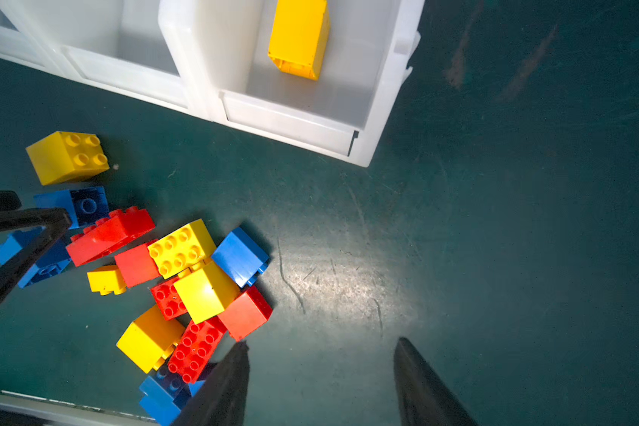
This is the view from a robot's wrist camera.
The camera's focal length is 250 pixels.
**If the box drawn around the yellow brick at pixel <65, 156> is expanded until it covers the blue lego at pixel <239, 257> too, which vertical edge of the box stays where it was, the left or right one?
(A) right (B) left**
(B) left

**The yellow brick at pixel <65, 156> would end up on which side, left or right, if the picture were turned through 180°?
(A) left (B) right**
(B) right

